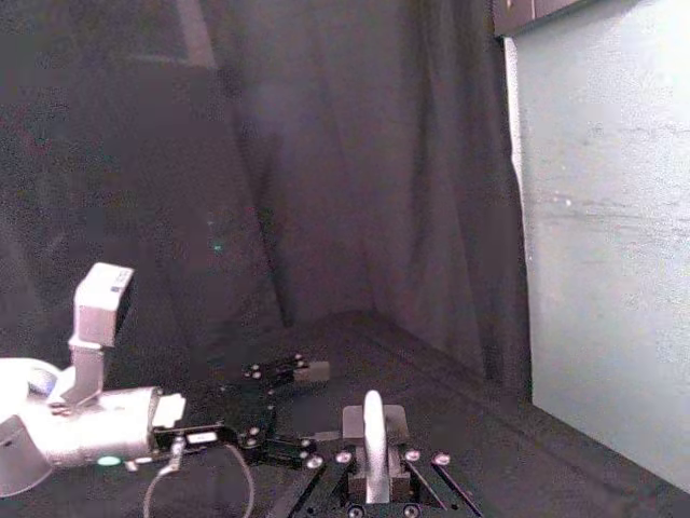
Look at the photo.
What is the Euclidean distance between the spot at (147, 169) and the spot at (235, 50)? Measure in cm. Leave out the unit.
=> 24.6
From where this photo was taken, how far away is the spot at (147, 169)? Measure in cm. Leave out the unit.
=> 69.5
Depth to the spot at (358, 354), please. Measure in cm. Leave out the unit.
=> 68.8
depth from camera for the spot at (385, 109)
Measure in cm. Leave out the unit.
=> 77.5
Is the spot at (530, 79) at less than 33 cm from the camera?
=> No.
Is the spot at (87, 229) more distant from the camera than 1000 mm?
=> No.
